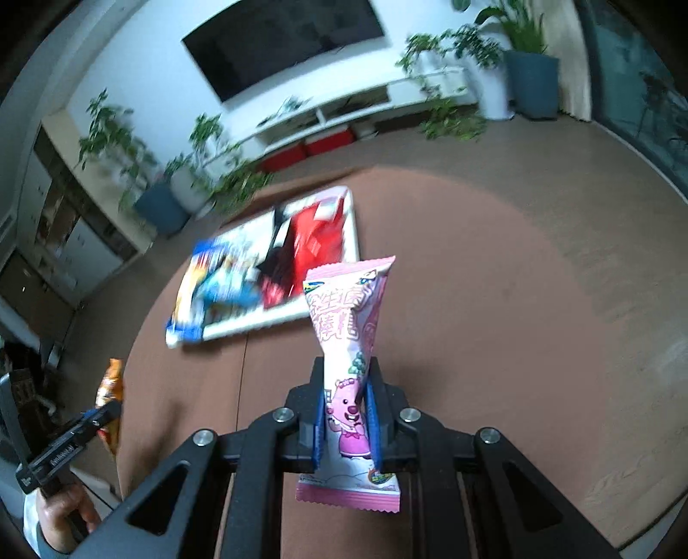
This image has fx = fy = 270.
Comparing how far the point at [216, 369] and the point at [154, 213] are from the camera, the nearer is the point at [216, 369].
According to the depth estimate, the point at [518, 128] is 1.149 m from the camera.
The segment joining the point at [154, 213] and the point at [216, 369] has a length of 2.304 m.
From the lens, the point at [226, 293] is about 0.275 m away.
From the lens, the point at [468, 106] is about 1.344 m away.
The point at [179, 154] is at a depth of 1.663 m.
